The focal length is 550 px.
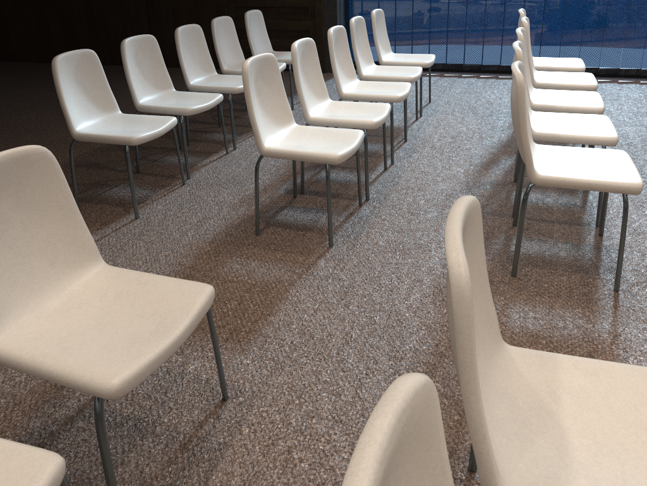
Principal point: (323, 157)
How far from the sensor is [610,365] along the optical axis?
1261mm

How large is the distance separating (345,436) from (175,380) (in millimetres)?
637

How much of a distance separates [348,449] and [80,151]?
11.3 feet

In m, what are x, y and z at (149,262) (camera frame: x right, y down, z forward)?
(-0.84, 0.51, 2.69)

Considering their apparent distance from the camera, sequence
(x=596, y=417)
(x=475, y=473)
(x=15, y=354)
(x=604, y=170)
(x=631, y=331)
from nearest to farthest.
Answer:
(x=596, y=417), (x=15, y=354), (x=475, y=473), (x=631, y=331), (x=604, y=170)

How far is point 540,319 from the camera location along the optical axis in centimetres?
218

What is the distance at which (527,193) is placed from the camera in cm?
235

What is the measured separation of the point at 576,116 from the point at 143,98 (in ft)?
9.01

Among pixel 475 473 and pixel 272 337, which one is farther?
pixel 272 337

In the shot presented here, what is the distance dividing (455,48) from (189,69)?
11.2 ft

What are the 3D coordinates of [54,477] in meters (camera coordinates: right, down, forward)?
(-0.51, 0.60, 1.05)

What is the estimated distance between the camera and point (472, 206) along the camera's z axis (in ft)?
3.73

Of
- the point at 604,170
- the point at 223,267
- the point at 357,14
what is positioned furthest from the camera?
the point at 357,14

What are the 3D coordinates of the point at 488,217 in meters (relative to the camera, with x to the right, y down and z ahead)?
(0.90, 0.33, 3.02)

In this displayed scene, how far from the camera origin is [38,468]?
105 cm

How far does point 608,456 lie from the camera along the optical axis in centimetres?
106

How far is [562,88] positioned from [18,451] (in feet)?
12.3

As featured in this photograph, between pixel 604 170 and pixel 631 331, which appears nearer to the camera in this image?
pixel 631 331

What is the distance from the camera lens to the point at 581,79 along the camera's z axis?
13.3ft

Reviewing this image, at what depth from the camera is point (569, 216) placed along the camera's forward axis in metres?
3.00

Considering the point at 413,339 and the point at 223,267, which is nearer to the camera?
the point at 413,339

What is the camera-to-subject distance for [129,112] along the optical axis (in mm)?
5391

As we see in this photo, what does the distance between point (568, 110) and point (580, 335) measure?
1.65 metres
